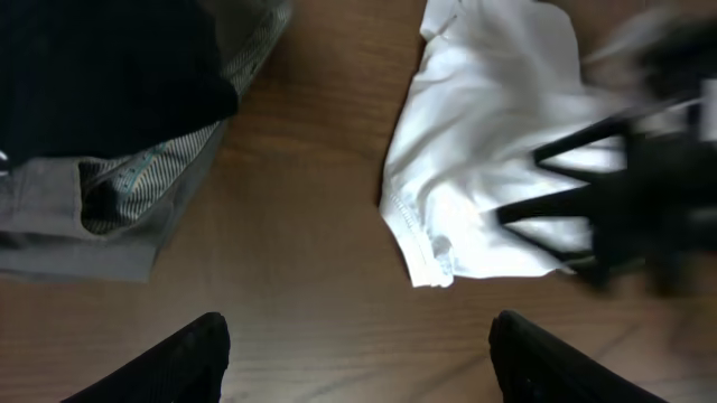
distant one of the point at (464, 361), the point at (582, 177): point at (464, 361)
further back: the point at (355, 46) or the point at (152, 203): point at (355, 46)
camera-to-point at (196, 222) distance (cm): 28.0
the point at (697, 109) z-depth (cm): 17.8
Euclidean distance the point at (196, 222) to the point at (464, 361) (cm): 26.3
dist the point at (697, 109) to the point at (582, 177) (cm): 9.2
